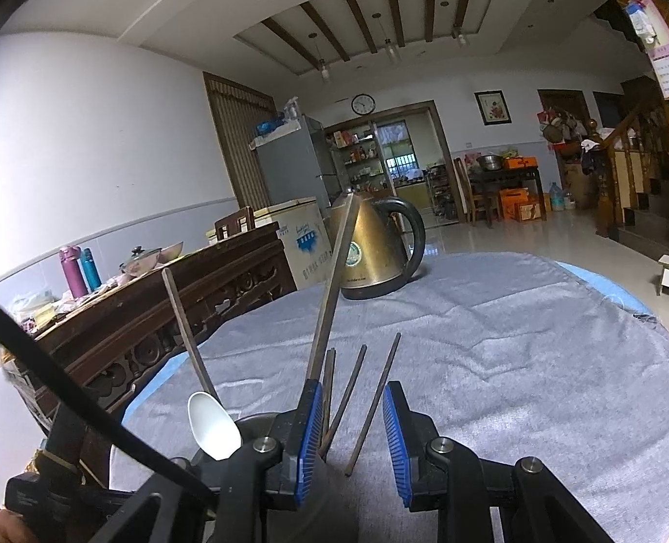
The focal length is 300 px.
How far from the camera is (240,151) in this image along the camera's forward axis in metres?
2.867

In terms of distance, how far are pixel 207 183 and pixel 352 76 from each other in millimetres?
3209

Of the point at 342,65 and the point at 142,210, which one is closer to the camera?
the point at 142,210

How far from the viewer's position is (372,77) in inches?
159.21

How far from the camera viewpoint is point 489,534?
38 mm

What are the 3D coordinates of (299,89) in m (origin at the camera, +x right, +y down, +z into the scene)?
(-0.563, -2.844, 3.998)

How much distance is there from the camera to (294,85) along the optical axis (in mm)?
3801

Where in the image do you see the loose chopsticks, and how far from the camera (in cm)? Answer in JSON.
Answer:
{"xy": [375, 399], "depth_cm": 29.4}

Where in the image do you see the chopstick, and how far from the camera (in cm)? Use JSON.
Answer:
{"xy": [332, 287], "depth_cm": 14.9}

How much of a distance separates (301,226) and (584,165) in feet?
9.148

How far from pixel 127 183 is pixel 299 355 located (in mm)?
1800

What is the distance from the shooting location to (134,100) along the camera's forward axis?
1.552m

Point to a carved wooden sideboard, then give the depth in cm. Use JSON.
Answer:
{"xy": [149, 317], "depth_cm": 54.7}

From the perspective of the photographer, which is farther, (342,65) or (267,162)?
(342,65)

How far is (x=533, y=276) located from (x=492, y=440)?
0.379 m

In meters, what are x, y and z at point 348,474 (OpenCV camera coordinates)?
(0.010, 0.167, 0.207)

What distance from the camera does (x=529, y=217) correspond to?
3.450m

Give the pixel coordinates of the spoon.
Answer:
[212,430]

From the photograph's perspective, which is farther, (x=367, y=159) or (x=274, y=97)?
(x=367, y=159)

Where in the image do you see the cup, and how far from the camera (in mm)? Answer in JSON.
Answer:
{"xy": [315, 516], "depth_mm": 116}

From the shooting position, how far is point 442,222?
4587mm

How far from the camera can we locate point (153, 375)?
0.522 m
